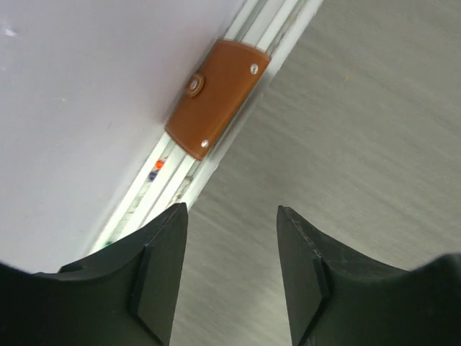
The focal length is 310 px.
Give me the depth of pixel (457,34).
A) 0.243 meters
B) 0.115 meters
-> A
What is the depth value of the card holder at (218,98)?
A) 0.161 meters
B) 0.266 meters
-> B
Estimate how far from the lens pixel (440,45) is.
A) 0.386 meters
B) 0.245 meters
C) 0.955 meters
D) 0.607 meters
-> B
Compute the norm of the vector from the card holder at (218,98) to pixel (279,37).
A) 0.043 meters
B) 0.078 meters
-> B
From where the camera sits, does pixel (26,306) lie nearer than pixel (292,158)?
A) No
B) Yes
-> B
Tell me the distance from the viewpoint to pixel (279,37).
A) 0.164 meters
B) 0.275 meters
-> B
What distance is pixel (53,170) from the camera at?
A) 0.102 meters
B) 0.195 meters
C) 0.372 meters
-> B
